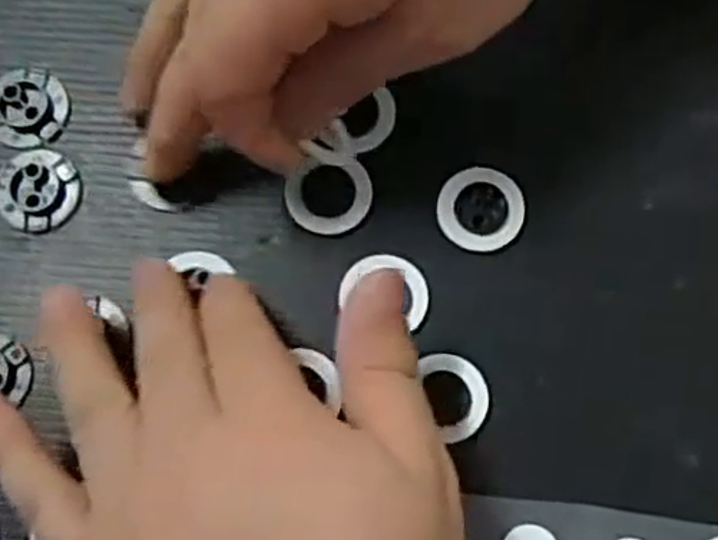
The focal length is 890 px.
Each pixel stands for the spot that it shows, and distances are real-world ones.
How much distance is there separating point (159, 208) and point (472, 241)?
0.345 ft

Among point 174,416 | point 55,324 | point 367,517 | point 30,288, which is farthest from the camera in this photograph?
point 30,288

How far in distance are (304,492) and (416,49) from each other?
11.8 cm

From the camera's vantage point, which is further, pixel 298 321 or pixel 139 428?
pixel 298 321

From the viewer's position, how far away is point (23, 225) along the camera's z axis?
0.302m

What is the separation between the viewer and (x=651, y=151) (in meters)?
0.305

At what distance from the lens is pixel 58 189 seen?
306mm

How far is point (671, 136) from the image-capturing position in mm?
305

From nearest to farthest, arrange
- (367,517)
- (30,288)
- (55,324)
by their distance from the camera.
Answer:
1. (367,517)
2. (55,324)
3. (30,288)

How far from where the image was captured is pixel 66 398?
25.0cm

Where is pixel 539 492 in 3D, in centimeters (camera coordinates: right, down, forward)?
(5.6, 6.9, 27.1)

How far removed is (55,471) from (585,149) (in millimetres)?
198

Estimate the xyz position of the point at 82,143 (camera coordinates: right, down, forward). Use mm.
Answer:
(-94, -42, 312)

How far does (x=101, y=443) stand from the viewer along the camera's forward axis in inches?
9.34

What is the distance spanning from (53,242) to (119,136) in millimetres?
43

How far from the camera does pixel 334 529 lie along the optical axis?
0.200m

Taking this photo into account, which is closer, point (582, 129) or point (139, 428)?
point (139, 428)

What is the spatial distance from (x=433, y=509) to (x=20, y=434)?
0.116m

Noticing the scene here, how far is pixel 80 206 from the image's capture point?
305 millimetres

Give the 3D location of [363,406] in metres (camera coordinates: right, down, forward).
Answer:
(0.001, 0.035, 0.226)

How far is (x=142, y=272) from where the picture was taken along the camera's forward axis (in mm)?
280

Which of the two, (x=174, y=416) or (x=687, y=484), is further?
(x=687, y=484)

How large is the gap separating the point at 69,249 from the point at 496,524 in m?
0.166
